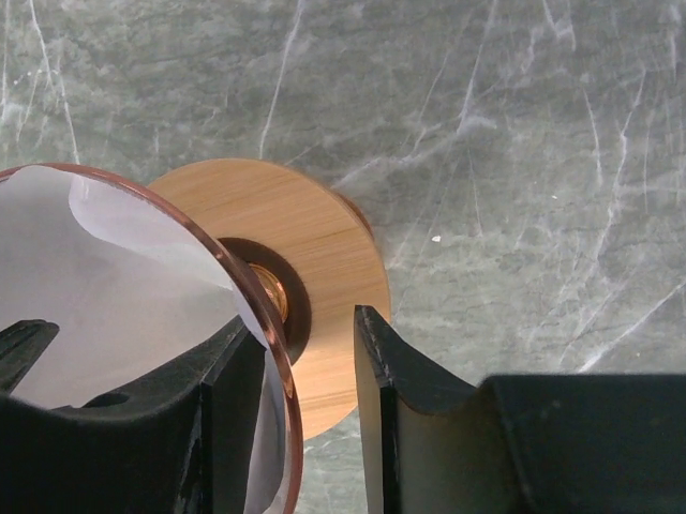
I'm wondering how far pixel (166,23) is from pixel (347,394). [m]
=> 0.265 m
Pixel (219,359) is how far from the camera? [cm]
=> 9.4 cm
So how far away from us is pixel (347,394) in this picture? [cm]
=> 18.4 cm
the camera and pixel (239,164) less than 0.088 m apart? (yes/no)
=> no
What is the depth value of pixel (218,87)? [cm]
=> 30.4 cm
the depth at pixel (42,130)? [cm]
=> 32.8 cm
